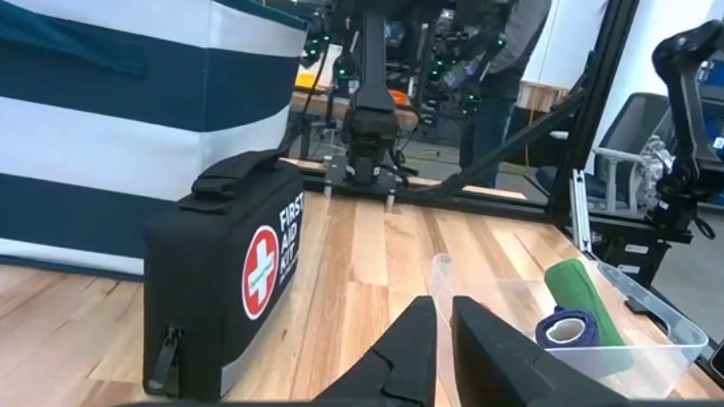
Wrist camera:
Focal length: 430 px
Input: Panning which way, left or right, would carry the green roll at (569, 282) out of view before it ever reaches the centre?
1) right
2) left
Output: 2
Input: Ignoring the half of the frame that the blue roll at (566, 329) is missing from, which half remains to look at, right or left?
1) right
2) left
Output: 1
